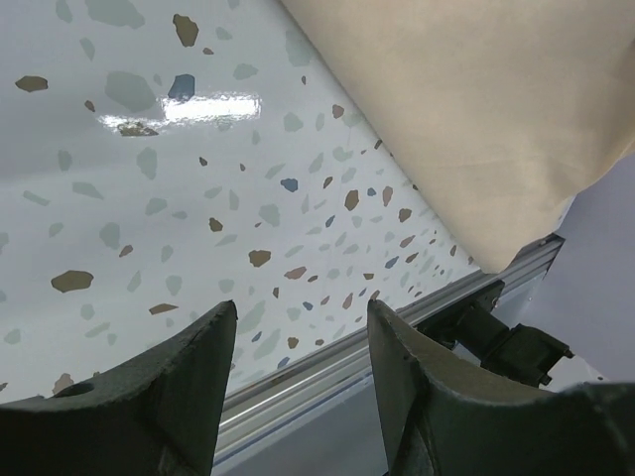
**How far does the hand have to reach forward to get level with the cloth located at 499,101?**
approx. 169 millimetres

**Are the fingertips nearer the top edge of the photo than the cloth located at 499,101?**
no

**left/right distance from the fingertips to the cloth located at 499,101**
right by 132 millimetres

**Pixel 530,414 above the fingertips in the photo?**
no

